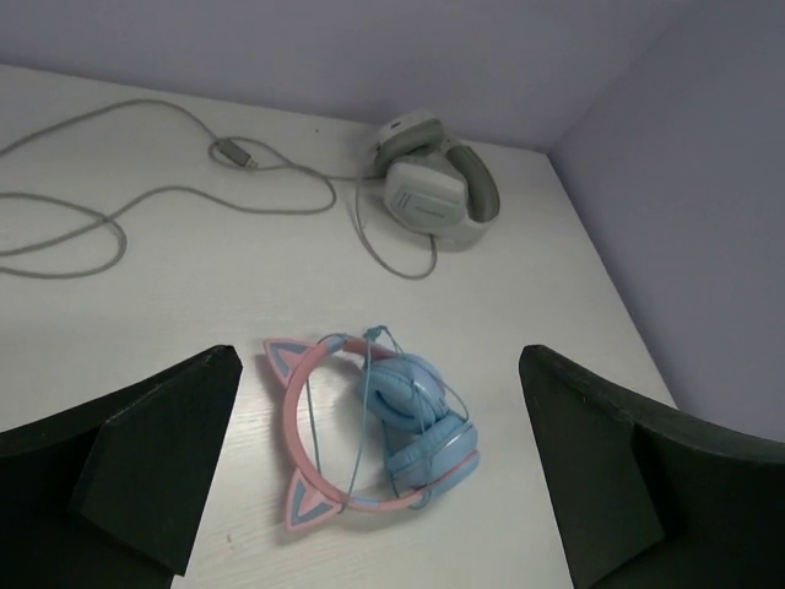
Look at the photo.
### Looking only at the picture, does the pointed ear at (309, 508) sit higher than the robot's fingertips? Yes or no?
No.

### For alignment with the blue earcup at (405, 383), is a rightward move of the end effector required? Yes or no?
Yes.

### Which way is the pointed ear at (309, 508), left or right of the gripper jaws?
Hmm, left.

